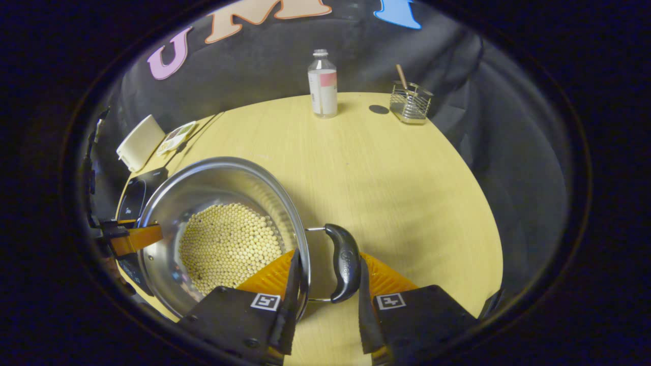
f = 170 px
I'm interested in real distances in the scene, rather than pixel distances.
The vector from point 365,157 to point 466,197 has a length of 22.8 cm.
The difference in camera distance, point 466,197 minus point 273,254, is 4.9 cm.
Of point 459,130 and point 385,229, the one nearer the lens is point 385,229.
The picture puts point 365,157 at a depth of 29.3 cm.
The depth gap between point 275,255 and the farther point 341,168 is 9.2 cm.
